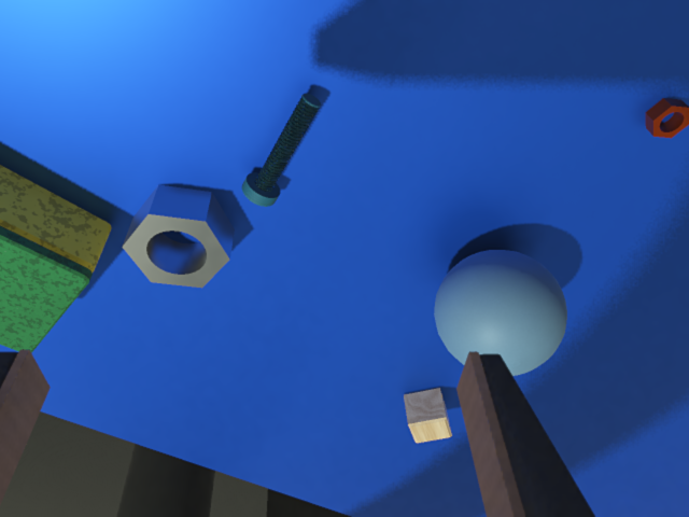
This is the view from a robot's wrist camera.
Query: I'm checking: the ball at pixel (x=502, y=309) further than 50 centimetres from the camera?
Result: no
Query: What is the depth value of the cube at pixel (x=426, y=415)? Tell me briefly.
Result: Depth: 32.2 centimetres.
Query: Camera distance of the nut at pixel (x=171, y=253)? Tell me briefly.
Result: Approximately 23.6 centimetres.
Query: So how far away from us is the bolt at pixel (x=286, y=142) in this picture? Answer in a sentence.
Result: I'd say 20.0 centimetres.
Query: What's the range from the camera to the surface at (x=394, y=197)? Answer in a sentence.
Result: That's 23.3 centimetres.
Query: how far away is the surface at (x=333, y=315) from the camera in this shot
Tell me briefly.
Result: 28.4 centimetres, roughly.
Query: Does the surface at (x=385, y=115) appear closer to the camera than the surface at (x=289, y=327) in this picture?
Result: yes
